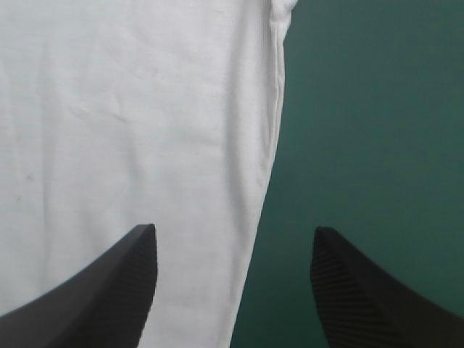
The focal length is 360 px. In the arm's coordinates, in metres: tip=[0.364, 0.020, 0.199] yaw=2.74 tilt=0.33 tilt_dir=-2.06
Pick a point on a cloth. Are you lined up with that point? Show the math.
Cloth: at (141, 105)
Where the gripper would land: (227, 199)
Offset right in the picture ≈ -0.057 m
Offset up in the picture ≈ 0.060 m
Picture right, in the arm's axes = (cos(yaw), sin(yaw)) = (cos(2.74), sin(2.74)) = (-0.920, 0.391)
Picture up, in the arm's axes = (-sin(yaw), cos(yaw)) = (-0.391, -0.920)
Move = offset right × picture right + offset up × picture up = -0.057 × (-0.920, 0.391) + 0.060 × (-0.391, -0.920) = (0.029, -0.077) m
New position = tip + move = (0.364, 0.020) + (0.029, -0.077) = (0.393, -0.057) m
Length of the move = √(0.029² + (-0.077)²) = 0.082 m
Lined up (within 0.02 m)? 0.082 ≥ 0.02, so no
